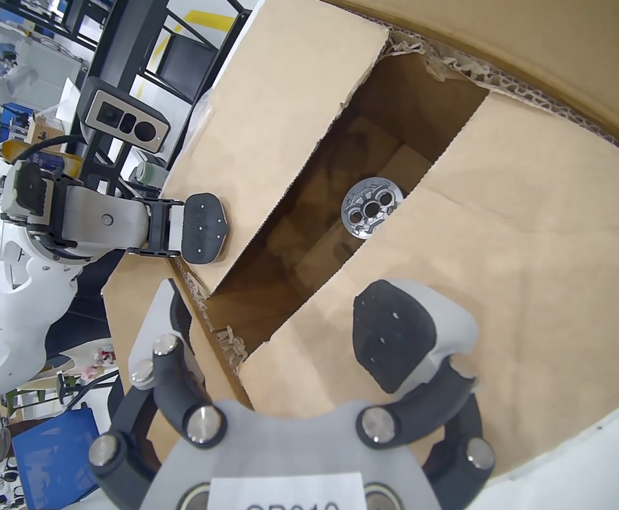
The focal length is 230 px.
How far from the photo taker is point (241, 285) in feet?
0.808

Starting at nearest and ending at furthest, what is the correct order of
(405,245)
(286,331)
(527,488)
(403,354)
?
1. (403,354)
2. (405,245)
3. (286,331)
4. (527,488)

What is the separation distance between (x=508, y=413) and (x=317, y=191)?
27.8cm

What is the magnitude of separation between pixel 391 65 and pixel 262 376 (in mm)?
213

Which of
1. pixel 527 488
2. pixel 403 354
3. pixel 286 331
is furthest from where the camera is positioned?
pixel 527 488

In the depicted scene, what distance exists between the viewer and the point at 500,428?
8.6 cm

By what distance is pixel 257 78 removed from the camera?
16.7cm

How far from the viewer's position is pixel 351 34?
0.417ft

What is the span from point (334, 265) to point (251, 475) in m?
0.254

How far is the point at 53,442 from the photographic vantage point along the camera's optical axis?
2.777 ft

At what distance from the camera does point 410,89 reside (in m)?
0.143

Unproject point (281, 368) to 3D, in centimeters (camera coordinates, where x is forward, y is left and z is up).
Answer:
(14.2, 1.3, -6.8)

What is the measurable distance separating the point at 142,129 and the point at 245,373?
0.732ft

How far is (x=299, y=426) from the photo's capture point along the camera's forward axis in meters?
0.060

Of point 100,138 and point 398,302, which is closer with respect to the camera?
point 398,302

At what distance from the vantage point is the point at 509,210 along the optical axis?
0.086 metres

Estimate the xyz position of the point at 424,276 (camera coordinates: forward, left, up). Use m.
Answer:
(0.101, -0.054, -0.009)

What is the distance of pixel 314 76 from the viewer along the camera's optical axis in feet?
0.461

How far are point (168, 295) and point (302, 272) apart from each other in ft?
0.749

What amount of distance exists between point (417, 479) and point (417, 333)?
3.7 centimetres

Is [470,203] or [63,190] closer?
[470,203]

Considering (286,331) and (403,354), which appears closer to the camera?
(403,354)

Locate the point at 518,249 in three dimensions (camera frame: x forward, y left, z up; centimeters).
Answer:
(8.4, -8.2, 0.3)
